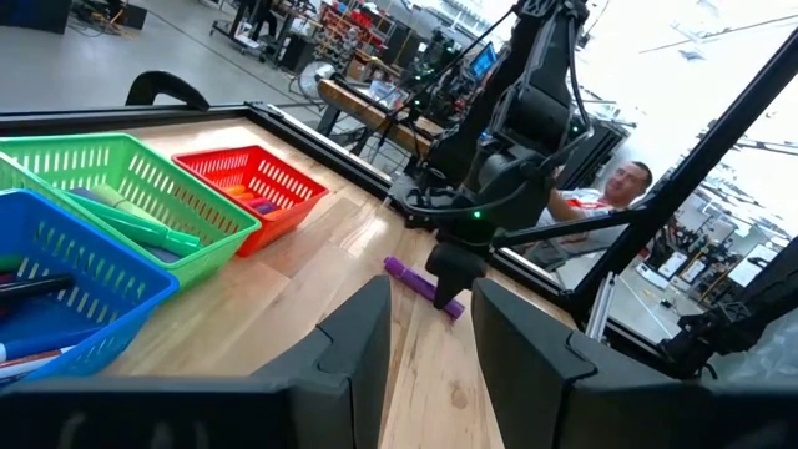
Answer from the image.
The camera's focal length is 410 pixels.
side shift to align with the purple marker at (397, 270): Left: 1.7cm
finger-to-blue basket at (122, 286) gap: 22.7cm
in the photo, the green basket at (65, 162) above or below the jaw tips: Above
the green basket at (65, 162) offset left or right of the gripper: Left: 27.1cm
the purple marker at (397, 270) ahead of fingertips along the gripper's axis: 37.8cm
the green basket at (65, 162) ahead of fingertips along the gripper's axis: 21.0cm
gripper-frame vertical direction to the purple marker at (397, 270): Down
